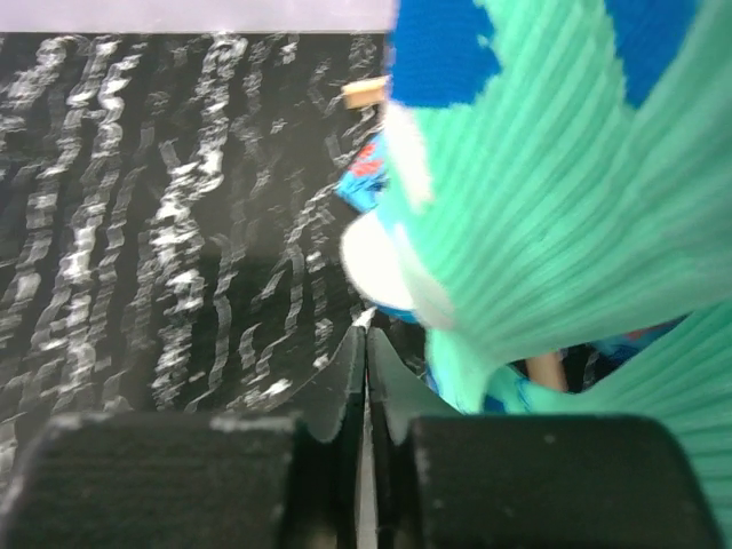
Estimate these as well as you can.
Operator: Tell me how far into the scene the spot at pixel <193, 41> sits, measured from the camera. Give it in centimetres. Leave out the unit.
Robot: 55.0
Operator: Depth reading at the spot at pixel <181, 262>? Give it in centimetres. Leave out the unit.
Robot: 46.8
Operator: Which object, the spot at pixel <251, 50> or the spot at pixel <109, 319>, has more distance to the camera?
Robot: spot at pixel <251, 50>
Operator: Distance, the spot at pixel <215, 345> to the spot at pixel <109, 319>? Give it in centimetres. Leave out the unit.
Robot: 12.2
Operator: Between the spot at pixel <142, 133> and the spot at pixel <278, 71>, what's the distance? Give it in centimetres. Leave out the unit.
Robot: 17.5
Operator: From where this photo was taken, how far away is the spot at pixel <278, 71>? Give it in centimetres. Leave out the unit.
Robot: 52.3
